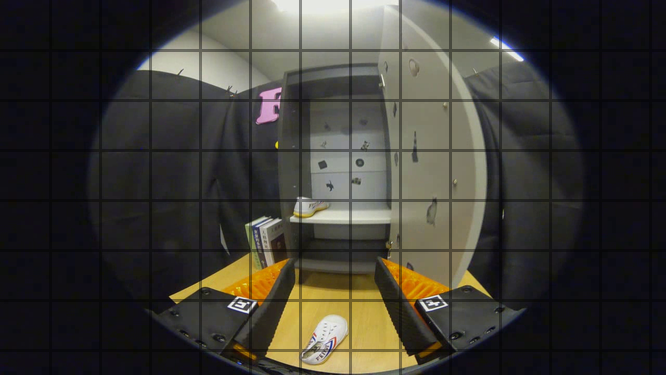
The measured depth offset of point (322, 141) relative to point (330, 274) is 0.14m.
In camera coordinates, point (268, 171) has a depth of 0.87m.
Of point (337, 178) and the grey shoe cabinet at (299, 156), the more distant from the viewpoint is point (337, 178).
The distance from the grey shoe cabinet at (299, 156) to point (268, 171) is 0.34m.
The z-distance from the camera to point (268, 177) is 0.87m.
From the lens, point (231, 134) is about 0.88m away.
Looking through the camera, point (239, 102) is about 0.88m away.
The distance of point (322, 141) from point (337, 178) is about 0.21m.
